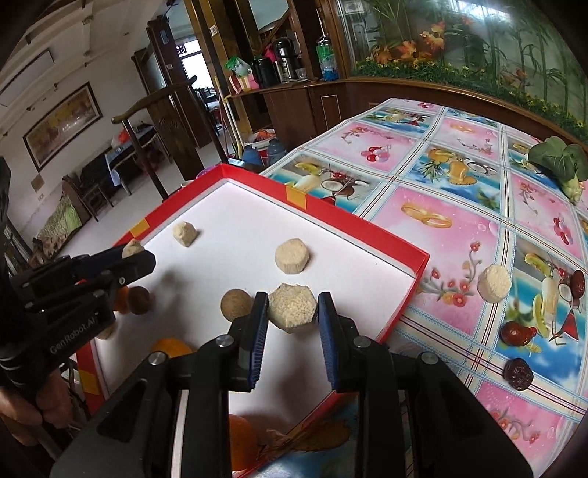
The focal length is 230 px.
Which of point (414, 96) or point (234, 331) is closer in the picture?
point (234, 331)

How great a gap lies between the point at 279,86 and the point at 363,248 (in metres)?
1.53

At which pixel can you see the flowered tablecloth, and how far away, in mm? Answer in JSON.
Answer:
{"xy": [441, 183], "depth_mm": 216}

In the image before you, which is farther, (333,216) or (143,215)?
(143,215)

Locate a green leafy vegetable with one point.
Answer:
[558, 159]

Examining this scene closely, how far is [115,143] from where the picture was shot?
2.52 metres

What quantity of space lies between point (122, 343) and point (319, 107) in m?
1.48

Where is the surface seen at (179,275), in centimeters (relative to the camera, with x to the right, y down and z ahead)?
(-10.5, 3.1, 19.3)

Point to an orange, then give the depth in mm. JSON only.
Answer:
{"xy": [171, 347], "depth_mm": 119}

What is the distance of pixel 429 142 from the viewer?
0.29 m

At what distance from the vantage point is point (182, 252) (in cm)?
21.4

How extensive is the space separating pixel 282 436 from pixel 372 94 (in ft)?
4.69

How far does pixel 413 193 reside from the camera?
21.5 cm

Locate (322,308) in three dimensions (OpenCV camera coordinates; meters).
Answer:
(0.015, 0.032, 0.108)

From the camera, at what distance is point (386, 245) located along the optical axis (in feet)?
0.50

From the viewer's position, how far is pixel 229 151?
2.17 m

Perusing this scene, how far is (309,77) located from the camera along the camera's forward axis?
1.22 m

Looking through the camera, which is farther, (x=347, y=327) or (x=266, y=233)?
(x=266, y=233)

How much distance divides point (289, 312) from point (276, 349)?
4.0cm

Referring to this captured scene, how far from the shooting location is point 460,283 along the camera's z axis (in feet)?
0.45
